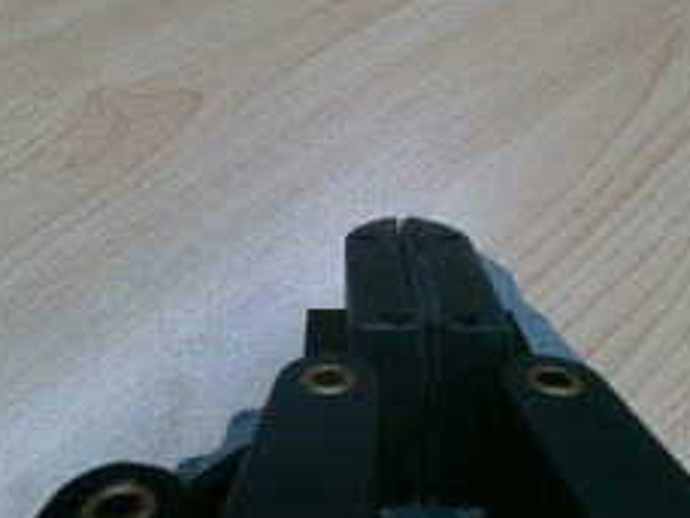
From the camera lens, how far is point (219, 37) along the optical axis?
0.181 meters

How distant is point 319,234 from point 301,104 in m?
0.040

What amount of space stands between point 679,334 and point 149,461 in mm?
119

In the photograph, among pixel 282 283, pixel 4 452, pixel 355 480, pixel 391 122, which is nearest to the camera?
pixel 355 480

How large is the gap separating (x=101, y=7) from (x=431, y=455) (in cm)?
15.8

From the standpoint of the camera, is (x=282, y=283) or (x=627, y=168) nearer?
(x=282, y=283)

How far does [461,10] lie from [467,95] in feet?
0.111

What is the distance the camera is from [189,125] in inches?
6.53

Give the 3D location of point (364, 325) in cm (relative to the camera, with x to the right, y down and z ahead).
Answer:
(0.2, 0.8, 8.4)

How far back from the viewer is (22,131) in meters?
0.160

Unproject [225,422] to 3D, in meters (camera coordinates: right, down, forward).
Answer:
(-0.024, 0.033, 0.132)

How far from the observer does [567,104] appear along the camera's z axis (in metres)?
0.182

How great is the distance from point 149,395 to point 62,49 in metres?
0.100

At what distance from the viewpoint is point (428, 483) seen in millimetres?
86

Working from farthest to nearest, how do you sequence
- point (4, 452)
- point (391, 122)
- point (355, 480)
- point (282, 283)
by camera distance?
point (391, 122)
point (282, 283)
point (4, 452)
point (355, 480)

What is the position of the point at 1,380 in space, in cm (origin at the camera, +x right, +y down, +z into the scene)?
(-6.9, 2.4, 13.2)

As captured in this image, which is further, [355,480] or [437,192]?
[437,192]

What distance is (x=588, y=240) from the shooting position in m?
0.162

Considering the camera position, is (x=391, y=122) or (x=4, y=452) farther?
(x=391, y=122)

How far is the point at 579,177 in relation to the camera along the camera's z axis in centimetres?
17.1

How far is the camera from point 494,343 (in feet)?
0.277

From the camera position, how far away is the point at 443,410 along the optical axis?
0.278 feet
